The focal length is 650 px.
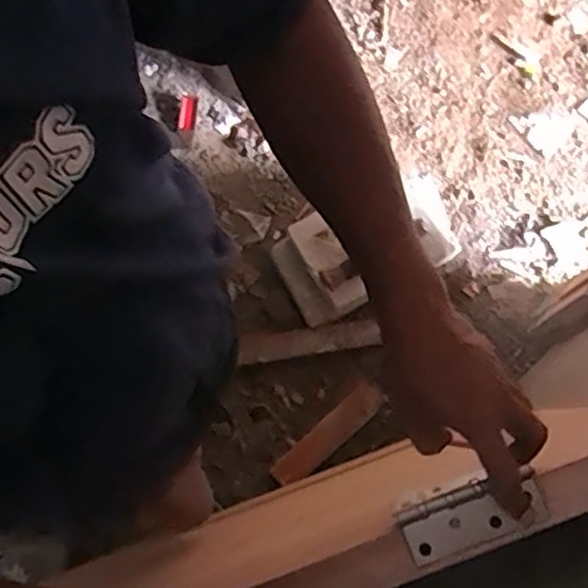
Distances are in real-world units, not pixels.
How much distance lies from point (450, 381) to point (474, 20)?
1487 mm

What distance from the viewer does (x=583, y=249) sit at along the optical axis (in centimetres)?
149.5

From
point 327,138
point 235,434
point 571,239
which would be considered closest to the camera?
point 327,138

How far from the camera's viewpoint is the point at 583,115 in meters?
1.633

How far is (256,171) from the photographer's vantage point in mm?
1523

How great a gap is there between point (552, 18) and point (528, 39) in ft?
0.297

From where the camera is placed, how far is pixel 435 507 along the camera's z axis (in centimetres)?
47.7

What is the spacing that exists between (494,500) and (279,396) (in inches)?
36.94

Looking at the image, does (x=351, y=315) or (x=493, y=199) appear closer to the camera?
(x=351, y=315)

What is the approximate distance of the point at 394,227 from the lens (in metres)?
0.456

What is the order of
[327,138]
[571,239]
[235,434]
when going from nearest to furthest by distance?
[327,138] → [235,434] → [571,239]

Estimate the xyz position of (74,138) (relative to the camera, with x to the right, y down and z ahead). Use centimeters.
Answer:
(-9.6, -6.8, 28.2)

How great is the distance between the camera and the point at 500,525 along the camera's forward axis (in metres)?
0.475

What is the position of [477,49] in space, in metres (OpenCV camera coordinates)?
(0.467, -0.622, 1.672)

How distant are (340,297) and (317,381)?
7.89 inches

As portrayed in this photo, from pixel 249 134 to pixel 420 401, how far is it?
2.383 ft

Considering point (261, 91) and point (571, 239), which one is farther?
point (571, 239)

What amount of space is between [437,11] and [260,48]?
4.733 feet

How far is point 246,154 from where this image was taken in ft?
5.032

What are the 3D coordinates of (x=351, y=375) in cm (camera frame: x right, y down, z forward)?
(12.3, 17.4, 139.5)

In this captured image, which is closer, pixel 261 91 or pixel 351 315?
pixel 261 91

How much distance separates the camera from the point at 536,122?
63.30 inches

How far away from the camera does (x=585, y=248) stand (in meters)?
1.494
